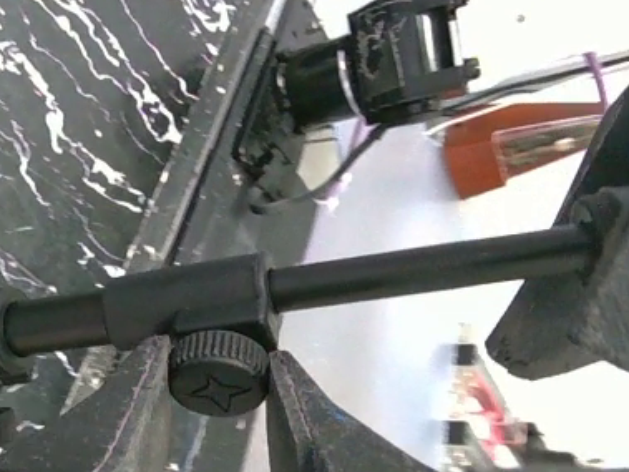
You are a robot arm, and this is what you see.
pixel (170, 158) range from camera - 0.406 meters
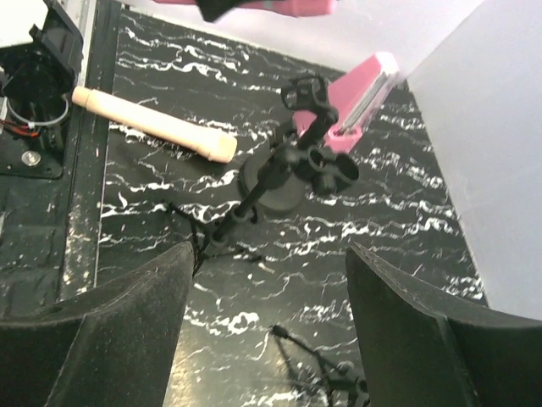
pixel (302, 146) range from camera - 0.448 meters
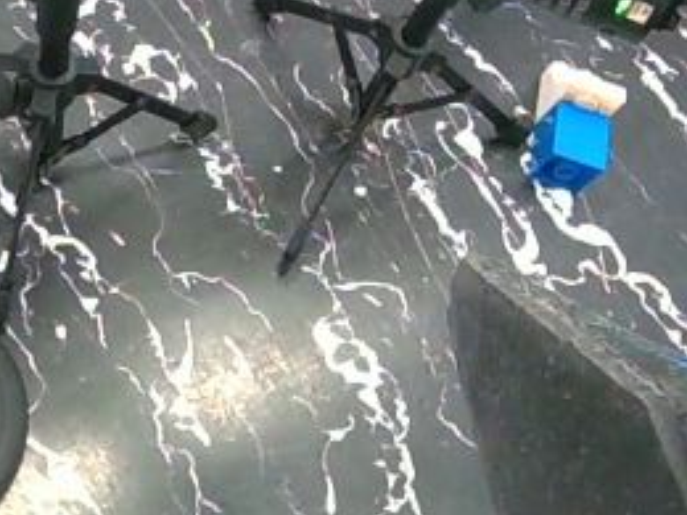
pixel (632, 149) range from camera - 0.671 meters
